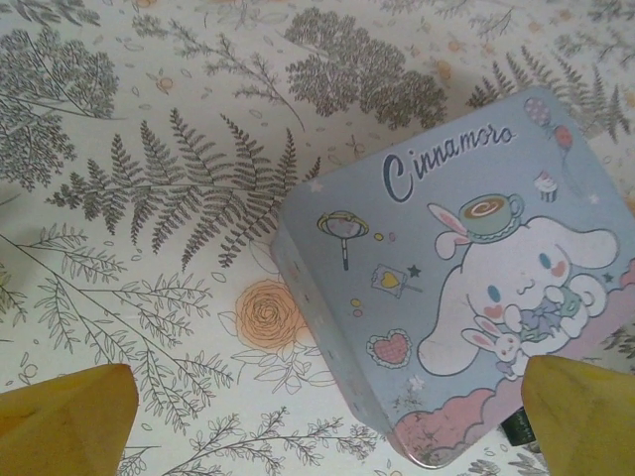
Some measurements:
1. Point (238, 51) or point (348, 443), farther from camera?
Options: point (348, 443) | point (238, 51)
point (238, 51)
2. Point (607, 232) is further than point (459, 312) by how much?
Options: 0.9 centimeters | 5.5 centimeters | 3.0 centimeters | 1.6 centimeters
3.0 centimeters
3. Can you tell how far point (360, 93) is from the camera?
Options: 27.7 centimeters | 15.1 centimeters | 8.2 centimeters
27.7 centimeters
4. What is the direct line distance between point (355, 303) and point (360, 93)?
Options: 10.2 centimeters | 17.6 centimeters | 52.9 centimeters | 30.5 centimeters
17.6 centimeters
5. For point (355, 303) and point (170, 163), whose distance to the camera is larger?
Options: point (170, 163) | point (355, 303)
point (170, 163)
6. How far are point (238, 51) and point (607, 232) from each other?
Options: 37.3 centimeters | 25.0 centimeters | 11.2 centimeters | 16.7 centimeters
25.0 centimeters
